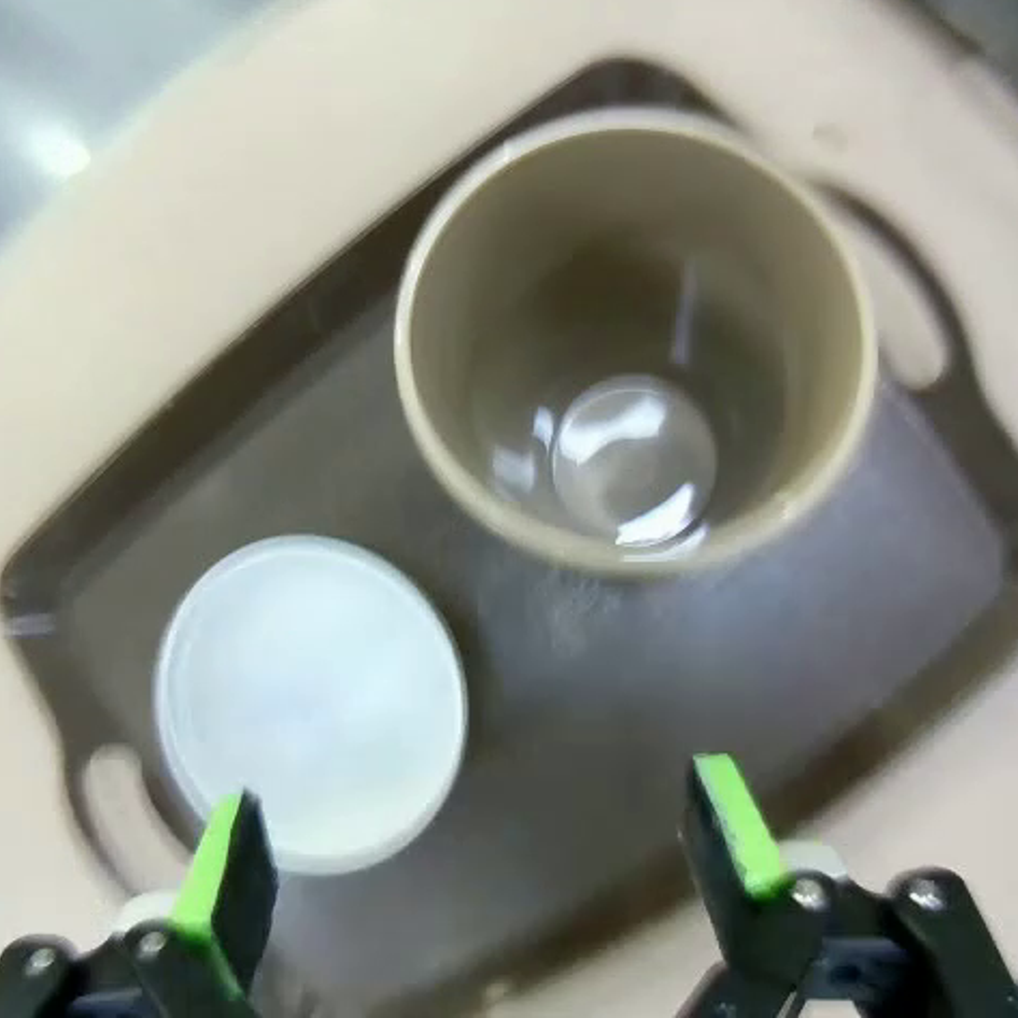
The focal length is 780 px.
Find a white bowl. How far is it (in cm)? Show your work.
Location: (310, 702)
Edge pixels: (173, 613), (451, 789)
Size in the image = √((451 − 173)² + (789 − 613)²) = 329 px
True size ≈ 12.3 cm
Depth = focal length × true size / size in the image = 780 × 12.3 / 329 = 29.2 cm
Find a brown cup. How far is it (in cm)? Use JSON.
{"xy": [633, 341], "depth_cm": 25.6}
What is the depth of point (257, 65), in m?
0.320
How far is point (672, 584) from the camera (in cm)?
27.6
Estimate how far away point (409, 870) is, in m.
0.280
